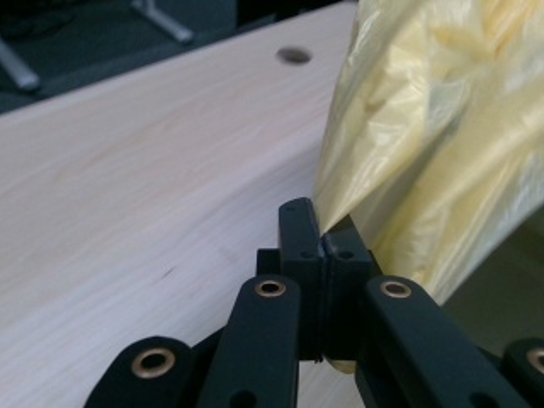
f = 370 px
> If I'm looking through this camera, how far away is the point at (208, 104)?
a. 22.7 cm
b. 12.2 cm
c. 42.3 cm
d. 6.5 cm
c.
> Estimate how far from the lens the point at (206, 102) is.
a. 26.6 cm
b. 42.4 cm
b.
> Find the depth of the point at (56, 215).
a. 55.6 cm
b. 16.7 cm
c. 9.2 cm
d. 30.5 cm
d.
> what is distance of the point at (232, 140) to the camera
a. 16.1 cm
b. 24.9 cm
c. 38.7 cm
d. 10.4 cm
c.
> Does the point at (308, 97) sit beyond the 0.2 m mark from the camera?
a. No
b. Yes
b.
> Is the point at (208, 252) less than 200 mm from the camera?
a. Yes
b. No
b.
